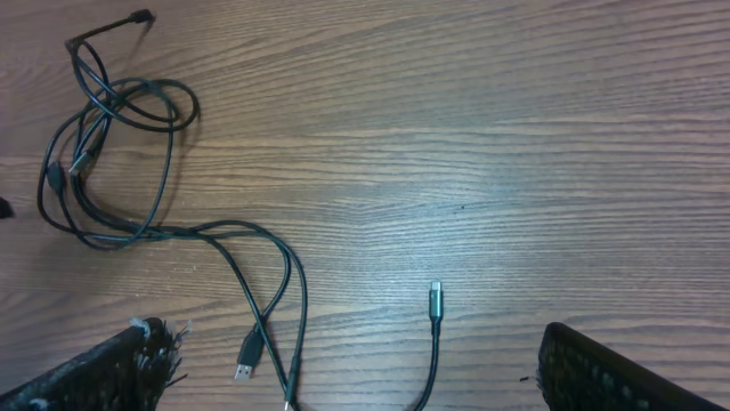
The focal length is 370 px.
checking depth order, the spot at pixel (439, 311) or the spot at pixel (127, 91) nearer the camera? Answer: The nearer one is the spot at pixel (439, 311).
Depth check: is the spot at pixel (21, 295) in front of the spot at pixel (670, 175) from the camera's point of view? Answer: no
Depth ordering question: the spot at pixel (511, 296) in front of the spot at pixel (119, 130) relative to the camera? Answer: yes
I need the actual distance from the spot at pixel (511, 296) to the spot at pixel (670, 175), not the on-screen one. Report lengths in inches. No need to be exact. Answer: Straight line: 6 inches.
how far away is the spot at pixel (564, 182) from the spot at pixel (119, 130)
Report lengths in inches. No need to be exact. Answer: That's roughly 19 inches.
